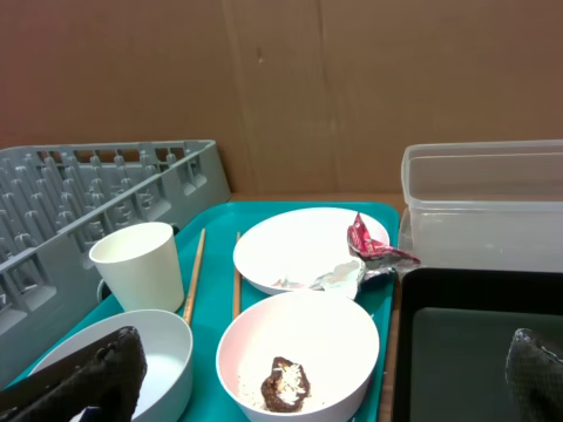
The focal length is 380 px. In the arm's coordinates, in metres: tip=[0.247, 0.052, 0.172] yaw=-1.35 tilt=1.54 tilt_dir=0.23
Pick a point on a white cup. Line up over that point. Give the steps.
White cup: pixel (141, 292)
Going straight down, the gripper lands: below the image
Offset right in the image ≈ -0.192 m
Offset up in the image ≈ 0.220 m
Image right, in the arm's axes = (cos(yaw), sin(yaw)) = (cos(-1.35), sin(-1.35)) = (0.219, -0.976)
Image up, in the arm's axes = (-sin(yaw), cos(yaw)) = (0.976, 0.219)
Move = offset right × image right + offset up × image up = -0.192 × (0.219, -0.976) + 0.220 × (0.976, 0.219) = (0.173, 0.236) m
Goal = tip + move = (0.247, 0.052) + (0.173, 0.236) = (0.420, 0.288) m
Length of the move = √(0.173² + 0.236²) = 0.293 m
Lined up already (within 0.02 m)? 0.293 ≥ 0.02, so no
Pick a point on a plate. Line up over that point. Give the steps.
Plate: pixel (294, 245)
Going straight down, the gripper lands: below the image
Offset right in the image ≈ -0.060 m
Offset up in the image ≈ 0.355 m
Image right, in the arm's axes = (cos(yaw), sin(yaw)) = (cos(-1.35), sin(-1.35)) = (0.219, -0.976)
Image up, in the arm's axes = (-sin(yaw), cos(yaw)) = (0.976, 0.219)
Move = offset right × image right + offset up × image up = -0.060 × (0.219, -0.976) + 0.355 × (0.976, 0.219) = (0.333, 0.136) m
Goal = tip + move = (0.247, 0.052) + (0.333, 0.136) = (0.580, 0.188) m
Length of the move = √(0.333² + 0.136²) = 0.360 m
Lined up already (within 0.02 m)? 0.360 ≥ 0.02, so no
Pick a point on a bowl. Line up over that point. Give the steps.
Bowl: pixel (310, 327)
Going straight down, the gripper lands: below the image
Offset right in the image ≈ -0.030 m
Offset up in the image ≈ 0.181 m
Image right, in the arm's axes = (cos(yaw), sin(yaw)) = (cos(-1.35), sin(-1.35)) = (0.219, -0.976)
Image up, in the arm's axes = (-sin(yaw), cos(yaw)) = (0.976, 0.219)
Move = offset right × image right + offset up × image up = -0.030 × (0.219, -0.976) + 0.181 × (0.976, 0.219) = (0.170, 0.069) m
Goal = tip + move = (0.247, 0.052) + (0.170, 0.069) = (0.417, 0.121) m
Length of the move = √(0.170² + 0.069²) = 0.183 m
Lined up already (within 0.02 m)? 0.183 ≥ 0.02, so no
